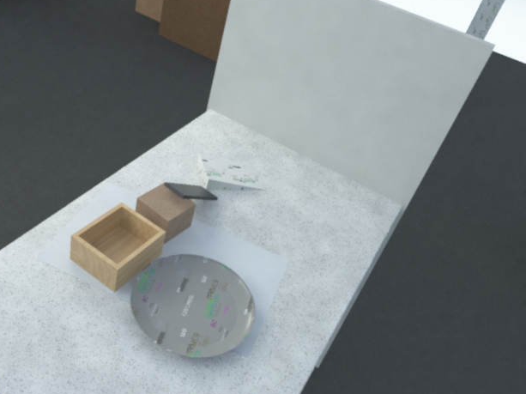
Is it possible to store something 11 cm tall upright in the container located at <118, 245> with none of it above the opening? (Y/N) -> N
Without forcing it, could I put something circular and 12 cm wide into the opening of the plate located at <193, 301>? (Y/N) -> Y
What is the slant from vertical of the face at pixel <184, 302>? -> 90°
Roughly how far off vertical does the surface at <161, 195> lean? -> 90°
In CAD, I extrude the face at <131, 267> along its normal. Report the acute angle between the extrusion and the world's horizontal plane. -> 0°
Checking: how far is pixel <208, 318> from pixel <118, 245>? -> 23 cm
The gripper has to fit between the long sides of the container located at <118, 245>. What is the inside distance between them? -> 10 cm
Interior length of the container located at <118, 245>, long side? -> 12 cm
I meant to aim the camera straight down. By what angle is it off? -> 52°
